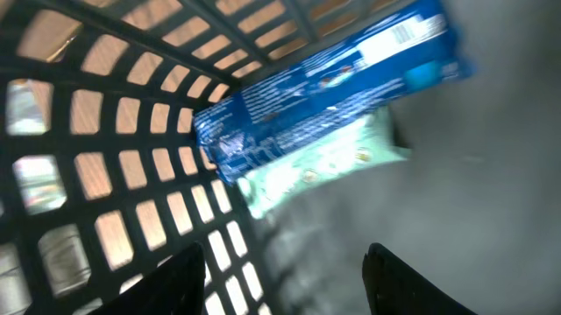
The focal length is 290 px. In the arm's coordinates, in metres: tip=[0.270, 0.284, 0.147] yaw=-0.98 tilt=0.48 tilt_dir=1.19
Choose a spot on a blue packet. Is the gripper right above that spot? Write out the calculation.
Blue packet: at (398, 58)
Where the gripper would land: (330, 191)
Offset right in the picture ≈ 0.043 m
Offset up in the picture ≈ 0.089 m
Picture right, in the arm's axes = (cos(yaw), sin(yaw)) = (cos(-0.98), sin(-0.98)) = (0.557, -0.830)
Picture up, in the arm's axes = (-sin(yaw), cos(yaw)) = (0.830, 0.557)
Move = offset right * picture right + offset up * picture up = 0.043 * (0.557, -0.830) + 0.089 * (0.830, 0.557) = (0.098, 0.014) m
Target = tip + move = (0.270, 0.284) + (0.098, 0.014) = (0.368, 0.298) m
Length of the move = sqrt(0.098^2 + 0.014^2) = 0.099 m
Lined up (within 0.02 m)? 0.099 >= 0.02, so no
